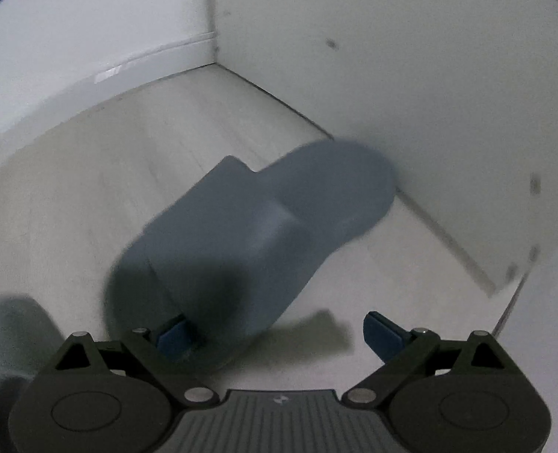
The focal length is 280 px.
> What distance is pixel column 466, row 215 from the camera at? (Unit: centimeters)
20.1
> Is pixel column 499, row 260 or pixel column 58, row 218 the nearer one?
pixel column 499, row 260
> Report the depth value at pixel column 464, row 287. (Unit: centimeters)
19.7
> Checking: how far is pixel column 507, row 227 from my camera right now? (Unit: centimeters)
16.9
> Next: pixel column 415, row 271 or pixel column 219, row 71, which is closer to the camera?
pixel column 415, row 271
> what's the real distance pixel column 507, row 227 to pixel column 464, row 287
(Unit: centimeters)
6.5
